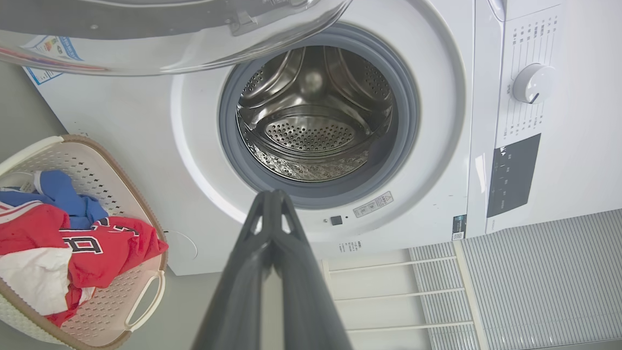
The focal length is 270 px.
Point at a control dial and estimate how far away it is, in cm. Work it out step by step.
Position in the image: (534, 82)
Opposite edges: (529, 103), (538, 64)
Span in pixels = √((538 − 529)² + (103 − 64)²) = 40 px
Real span ≈ 5.7 cm
Distance from the camera = focal length × real span / span in pixels = 270 × 5.7 / 40 = 38.5 cm
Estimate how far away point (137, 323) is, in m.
0.423
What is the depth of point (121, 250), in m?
0.436
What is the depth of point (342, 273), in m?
1.863
